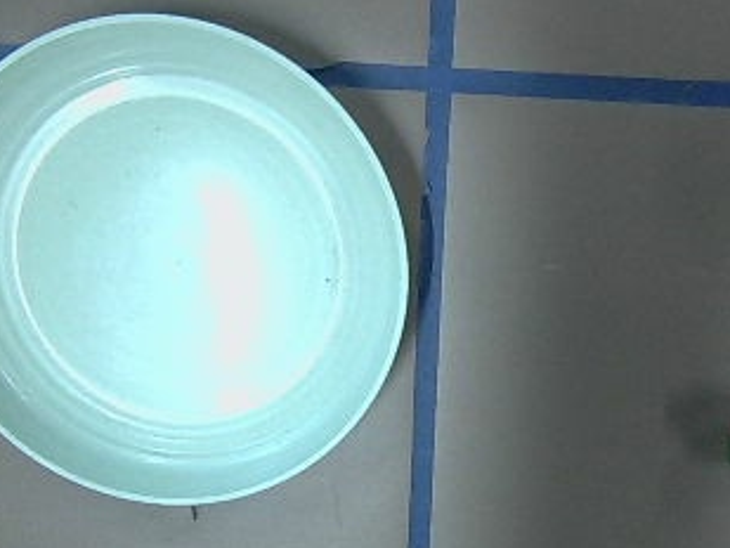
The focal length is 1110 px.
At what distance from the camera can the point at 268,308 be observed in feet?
1.535

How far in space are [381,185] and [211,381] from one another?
114mm

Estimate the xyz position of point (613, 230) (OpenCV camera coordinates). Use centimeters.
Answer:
(10.1, -1.8, 44.8)

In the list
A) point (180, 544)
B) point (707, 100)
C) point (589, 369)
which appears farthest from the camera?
point (180, 544)

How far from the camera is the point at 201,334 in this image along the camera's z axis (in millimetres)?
474

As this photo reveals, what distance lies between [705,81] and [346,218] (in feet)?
0.500

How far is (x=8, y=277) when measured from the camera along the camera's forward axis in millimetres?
476

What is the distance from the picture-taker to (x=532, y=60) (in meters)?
0.440

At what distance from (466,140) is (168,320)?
0.145 metres

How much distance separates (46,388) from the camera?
48.1 cm

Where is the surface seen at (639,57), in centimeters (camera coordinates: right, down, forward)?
(10.8, -8.5, 43.4)

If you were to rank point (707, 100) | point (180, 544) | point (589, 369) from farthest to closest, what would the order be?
point (180, 544)
point (589, 369)
point (707, 100)

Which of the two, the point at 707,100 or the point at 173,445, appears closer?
the point at 707,100

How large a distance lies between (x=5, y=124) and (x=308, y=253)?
0.414 ft

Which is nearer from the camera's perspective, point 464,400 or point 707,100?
point 707,100

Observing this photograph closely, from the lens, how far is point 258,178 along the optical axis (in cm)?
45.7

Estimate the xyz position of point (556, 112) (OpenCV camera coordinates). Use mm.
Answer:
(76, -65, 442)

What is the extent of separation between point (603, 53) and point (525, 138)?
0.147 feet

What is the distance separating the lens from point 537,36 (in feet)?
1.435

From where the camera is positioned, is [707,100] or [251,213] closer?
[707,100]

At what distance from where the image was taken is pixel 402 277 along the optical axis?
436 millimetres

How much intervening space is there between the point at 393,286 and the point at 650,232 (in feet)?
0.353

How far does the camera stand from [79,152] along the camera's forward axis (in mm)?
465
